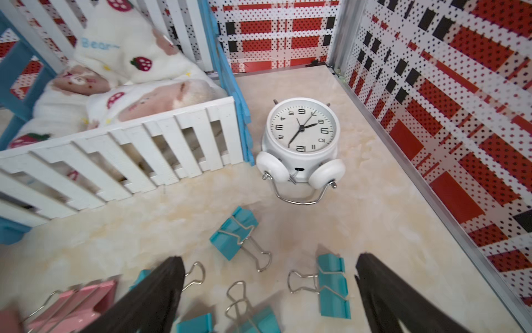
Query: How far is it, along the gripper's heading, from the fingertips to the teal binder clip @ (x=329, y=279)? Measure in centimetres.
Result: About 6.2 cm.
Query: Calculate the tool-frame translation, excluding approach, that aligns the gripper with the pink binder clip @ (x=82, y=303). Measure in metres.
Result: The gripper should go 0.174 m to the left and 0.098 m down.
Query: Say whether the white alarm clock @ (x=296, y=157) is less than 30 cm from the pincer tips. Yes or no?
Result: Yes
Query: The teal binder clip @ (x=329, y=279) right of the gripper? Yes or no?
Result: Yes
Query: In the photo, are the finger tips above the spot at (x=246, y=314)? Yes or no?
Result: Yes.
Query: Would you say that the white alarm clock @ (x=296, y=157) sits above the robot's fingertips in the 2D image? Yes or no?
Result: Yes.
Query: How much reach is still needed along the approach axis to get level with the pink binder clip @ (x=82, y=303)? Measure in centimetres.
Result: Estimated 3.7 cm.
